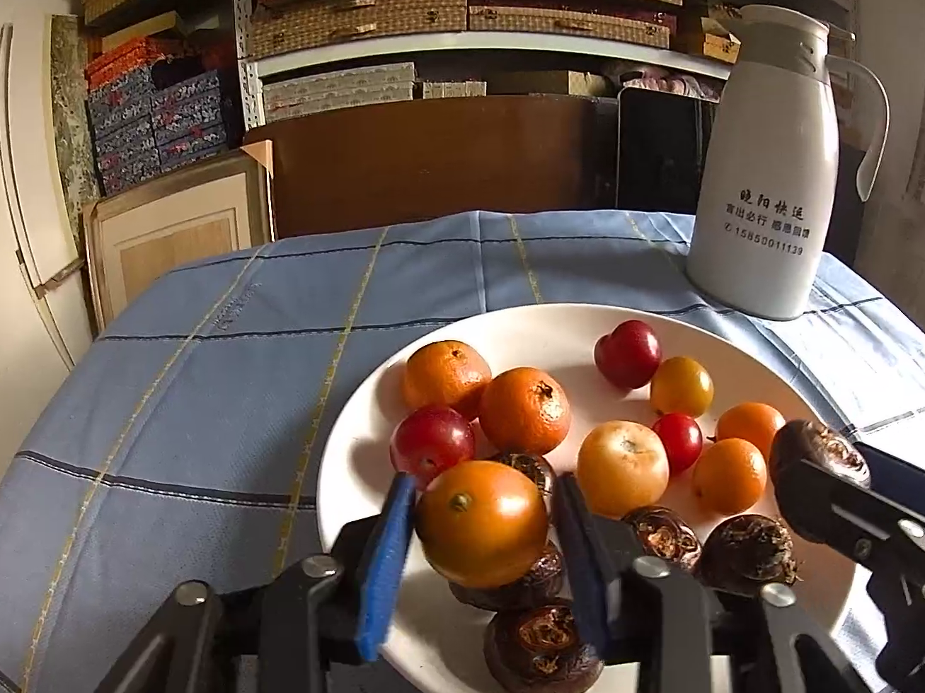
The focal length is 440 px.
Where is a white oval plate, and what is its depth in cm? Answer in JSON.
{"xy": [432, 644], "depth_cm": 13.1}
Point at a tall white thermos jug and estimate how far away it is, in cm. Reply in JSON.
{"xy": [766, 194], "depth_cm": 28.9}
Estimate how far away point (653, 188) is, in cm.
98.0
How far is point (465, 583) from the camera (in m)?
0.107
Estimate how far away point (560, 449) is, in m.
0.221
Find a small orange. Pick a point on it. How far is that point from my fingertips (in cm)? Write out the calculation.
Where the fingertips would meet: pixel (482, 491), depth ≈ 13.1 cm
Small orange: pixel (526, 414), depth ≈ 19.0 cm
Forward = object depth - fingertip depth = 19.0 - 13.1 = 5.9 cm
Right of the fingertips ≈ 1.9 cm
Down from the fingertips ≈ -1.9 cm
Straight-line distance = √(forward² + right² + down²) = √(5.9² + 1.9² + (-1.9)²) = 6.5 cm
